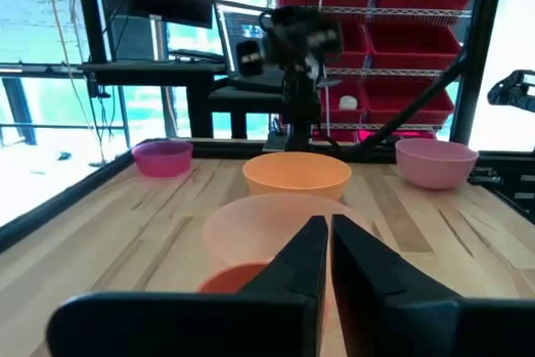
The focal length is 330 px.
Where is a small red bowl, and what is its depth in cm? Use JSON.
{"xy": [163, 157], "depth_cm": 64.4}
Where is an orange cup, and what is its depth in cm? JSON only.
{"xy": [310, 173], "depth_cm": 55.7}
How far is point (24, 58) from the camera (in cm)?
317.0
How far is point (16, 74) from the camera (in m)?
3.213
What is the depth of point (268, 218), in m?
0.394
